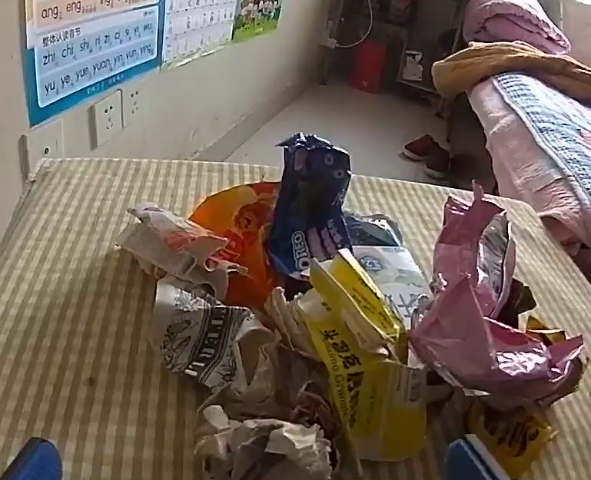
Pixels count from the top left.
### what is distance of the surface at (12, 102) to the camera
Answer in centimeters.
56.8 centimeters

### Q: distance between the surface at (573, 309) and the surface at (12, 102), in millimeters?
726 millimeters

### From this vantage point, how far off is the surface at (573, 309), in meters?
0.377 meters

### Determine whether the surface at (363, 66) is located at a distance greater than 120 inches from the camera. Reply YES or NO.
NO

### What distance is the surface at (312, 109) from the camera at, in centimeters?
200.6 centimeters

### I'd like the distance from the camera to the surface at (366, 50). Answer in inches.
91.1 inches

